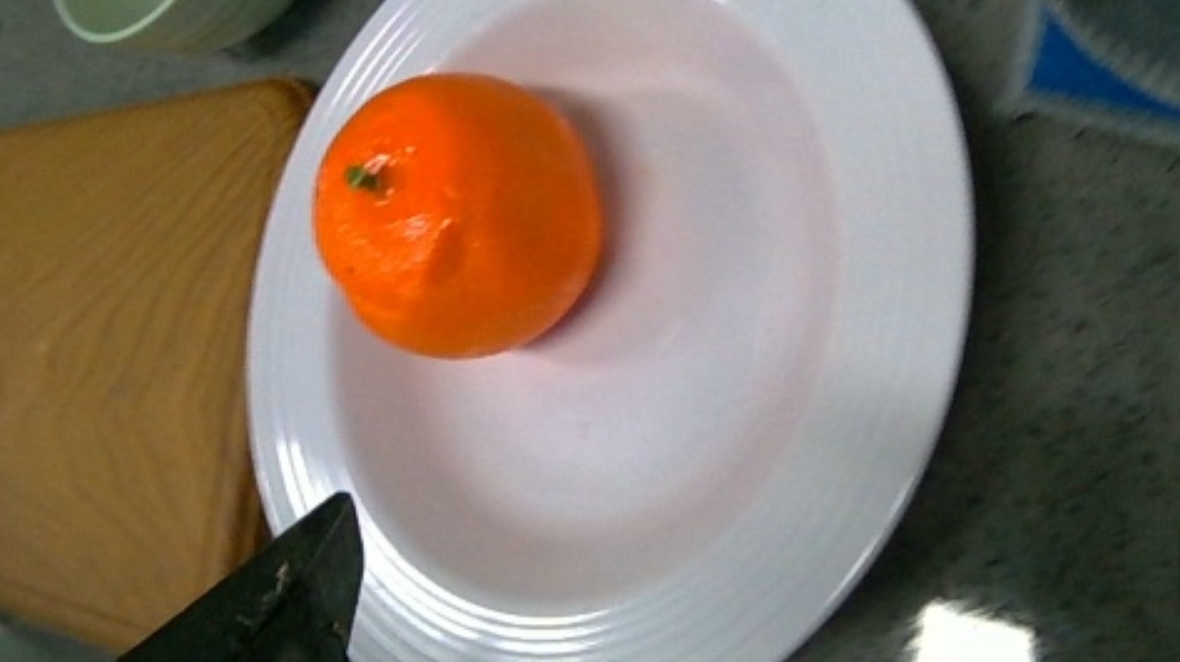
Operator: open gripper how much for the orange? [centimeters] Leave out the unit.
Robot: 7.3
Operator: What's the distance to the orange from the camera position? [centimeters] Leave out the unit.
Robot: 23.0
